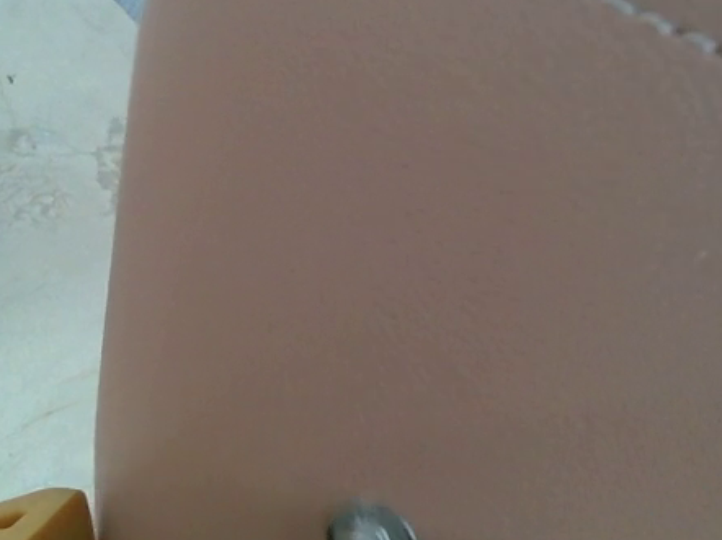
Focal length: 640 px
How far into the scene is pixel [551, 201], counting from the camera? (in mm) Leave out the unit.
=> 52
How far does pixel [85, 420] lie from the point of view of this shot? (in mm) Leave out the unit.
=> 344
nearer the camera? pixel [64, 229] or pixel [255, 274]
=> pixel [255, 274]
